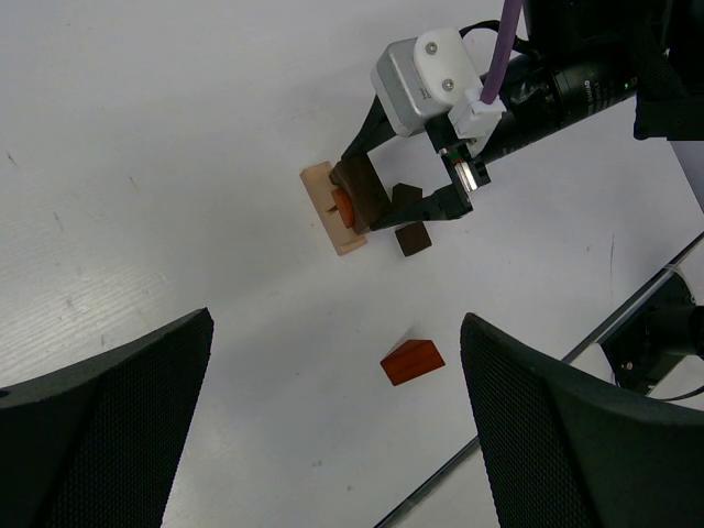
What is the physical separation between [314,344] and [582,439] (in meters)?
0.351

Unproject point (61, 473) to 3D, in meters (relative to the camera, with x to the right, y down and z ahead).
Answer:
(-0.050, 0.036, 0.073)

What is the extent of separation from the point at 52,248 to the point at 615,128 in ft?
2.340

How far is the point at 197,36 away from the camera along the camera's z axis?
405 mm

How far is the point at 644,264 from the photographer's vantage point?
60.7 cm

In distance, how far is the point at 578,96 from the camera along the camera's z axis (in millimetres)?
262

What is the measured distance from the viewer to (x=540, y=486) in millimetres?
84

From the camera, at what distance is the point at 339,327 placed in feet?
1.382

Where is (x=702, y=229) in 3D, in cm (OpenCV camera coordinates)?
(55.7, -5.9, 67.3)

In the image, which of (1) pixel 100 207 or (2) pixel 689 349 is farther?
(2) pixel 689 349

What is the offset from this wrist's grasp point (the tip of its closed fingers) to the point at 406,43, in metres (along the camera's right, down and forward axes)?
(0.033, -0.126, 0.059)

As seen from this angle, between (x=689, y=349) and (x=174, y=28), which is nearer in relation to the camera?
(x=174, y=28)

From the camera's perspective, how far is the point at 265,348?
1.285 ft

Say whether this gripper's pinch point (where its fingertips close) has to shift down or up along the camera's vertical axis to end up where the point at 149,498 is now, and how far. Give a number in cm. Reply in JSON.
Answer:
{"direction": "down", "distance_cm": 4.0}

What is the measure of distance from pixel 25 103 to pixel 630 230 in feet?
2.348

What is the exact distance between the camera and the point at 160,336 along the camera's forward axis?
0.115 meters

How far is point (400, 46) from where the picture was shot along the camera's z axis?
0.207m

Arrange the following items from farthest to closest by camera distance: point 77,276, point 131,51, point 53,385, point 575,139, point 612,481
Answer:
point 575,139 → point 131,51 → point 77,276 → point 53,385 → point 612,481

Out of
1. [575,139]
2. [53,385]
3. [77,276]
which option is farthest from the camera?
[575,139]

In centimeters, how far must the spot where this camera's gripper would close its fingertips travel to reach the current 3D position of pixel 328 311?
27.1

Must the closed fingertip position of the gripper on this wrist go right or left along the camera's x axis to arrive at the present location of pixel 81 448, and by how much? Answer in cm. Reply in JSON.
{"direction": "left", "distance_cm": 4.4}

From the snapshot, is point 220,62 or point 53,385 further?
point 220,62

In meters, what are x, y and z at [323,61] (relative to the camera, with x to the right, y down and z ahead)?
(-0.028, -0.218, 0.454)

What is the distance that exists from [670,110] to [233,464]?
0.399 m

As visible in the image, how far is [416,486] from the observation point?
429 mm

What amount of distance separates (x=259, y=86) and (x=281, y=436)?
33.4 centimetres

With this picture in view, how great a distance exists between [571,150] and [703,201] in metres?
0.325
